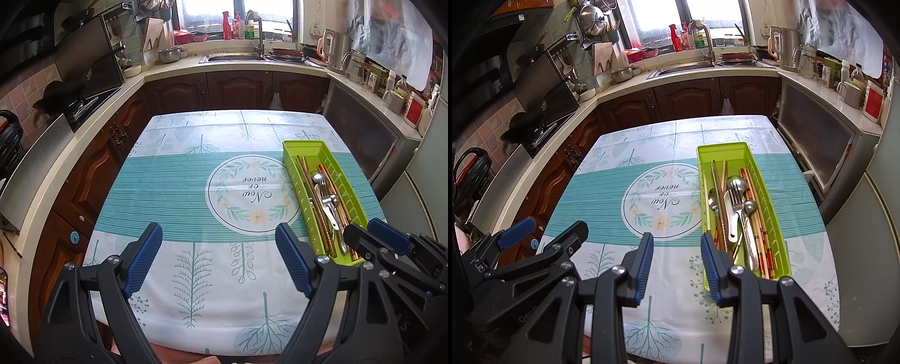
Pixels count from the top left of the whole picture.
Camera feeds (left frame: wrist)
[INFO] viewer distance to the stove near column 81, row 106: 55.2 centimeters
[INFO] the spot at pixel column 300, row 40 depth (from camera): 101.4 centimeters
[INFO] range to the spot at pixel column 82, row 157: 39.9 centimeters
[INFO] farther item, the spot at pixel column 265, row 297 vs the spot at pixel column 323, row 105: the spot at pixel column 323, row 105
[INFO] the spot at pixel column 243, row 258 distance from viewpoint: 25.4 centimeters
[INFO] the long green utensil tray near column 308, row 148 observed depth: 38.4 centimeters
